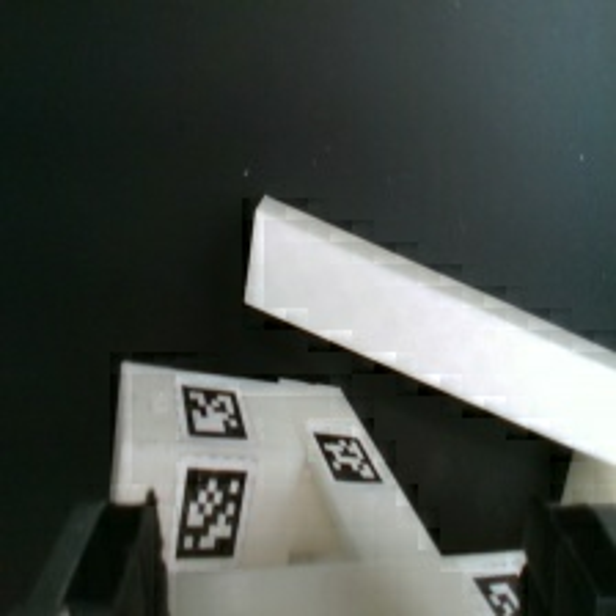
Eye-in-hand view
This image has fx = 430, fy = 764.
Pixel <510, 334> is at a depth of 16.0 cm.
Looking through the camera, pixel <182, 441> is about 14.1 cm away.
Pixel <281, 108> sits 17.9 cm from the camera.
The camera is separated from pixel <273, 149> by 18.2 cm.
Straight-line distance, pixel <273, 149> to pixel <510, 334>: 10.1 cm.
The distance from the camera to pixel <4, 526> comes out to 20.4 cm.
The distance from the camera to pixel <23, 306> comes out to 19.0 cm.
